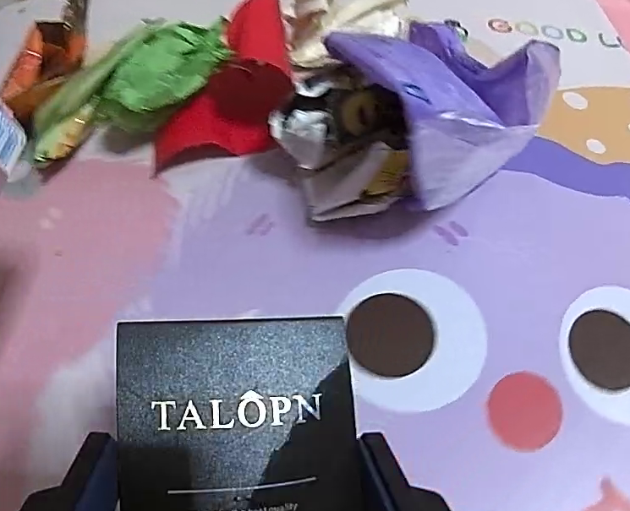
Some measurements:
Question: Could you estimate how far the surface at (43, 311) is from the camera?
Answer: 24.5 centimeters.

Question: Could you estimate how far the surface at (276, 167) is from the camera?
Answer: 28.7 centimeters.

Question: Could you estimate how far the surface at (128, 341) is from the camera?
Answer: 12.2 centimeters.

Question: Could you estimate how far the surface at (461, 95) is from the camera?
Answer: 19.2 centimeters.

Question: Could you estimate how far the surface at (443, 132) is from the camera?
Answer: 17.6 centimeters.

Question: Could you estimate how far the surface at (228, 257) is from the camera?
Answer: 25.4 centimeters.

